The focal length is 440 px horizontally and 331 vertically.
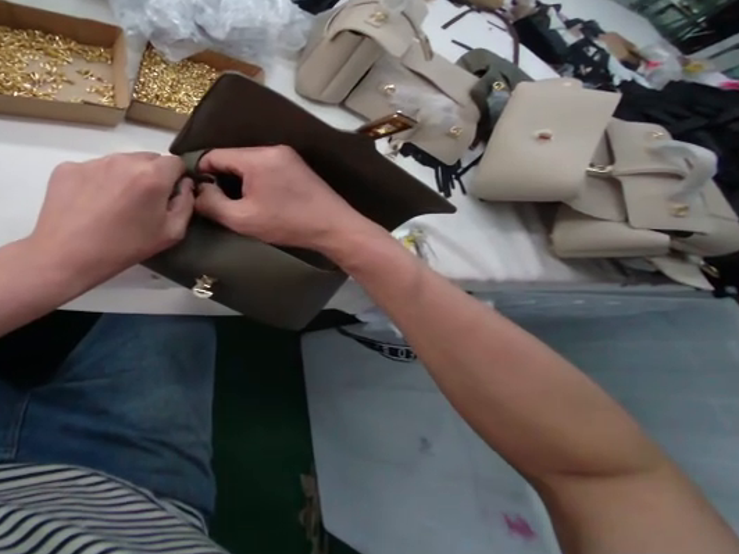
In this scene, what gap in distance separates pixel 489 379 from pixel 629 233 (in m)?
0.575

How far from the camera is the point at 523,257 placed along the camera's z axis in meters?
0.812

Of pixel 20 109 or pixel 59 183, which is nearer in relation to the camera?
pixel 59 183

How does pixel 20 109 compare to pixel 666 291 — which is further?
pixel 666 291

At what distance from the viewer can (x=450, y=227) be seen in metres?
0.708

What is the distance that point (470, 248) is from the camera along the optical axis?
0.723 m

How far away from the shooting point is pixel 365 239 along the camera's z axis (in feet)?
1.032

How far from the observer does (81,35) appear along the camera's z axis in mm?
359

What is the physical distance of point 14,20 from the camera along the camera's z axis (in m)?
0.318

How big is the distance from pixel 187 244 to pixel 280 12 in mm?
421

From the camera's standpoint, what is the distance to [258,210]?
297 millimetres

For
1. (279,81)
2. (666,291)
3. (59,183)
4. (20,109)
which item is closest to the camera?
(59,183)

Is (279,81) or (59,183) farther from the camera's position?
(279,81)

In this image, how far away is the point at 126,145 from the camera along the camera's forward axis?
1.295 feet

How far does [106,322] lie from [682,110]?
1.219 meters

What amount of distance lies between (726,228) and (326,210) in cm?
82.1

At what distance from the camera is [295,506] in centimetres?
129.6

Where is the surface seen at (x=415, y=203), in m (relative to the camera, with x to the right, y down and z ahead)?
(0.037, -0.082, 0.385)

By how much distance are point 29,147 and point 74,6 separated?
0.247m

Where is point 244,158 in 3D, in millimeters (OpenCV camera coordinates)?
(-87, -113, 297)

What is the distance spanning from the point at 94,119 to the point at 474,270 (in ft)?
1.851

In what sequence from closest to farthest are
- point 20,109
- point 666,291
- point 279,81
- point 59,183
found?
point 59,183
point 20,109
point 279,81
point 666,291

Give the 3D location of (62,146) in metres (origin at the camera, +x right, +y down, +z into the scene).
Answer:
(-0.296, -0.165, 0.347)
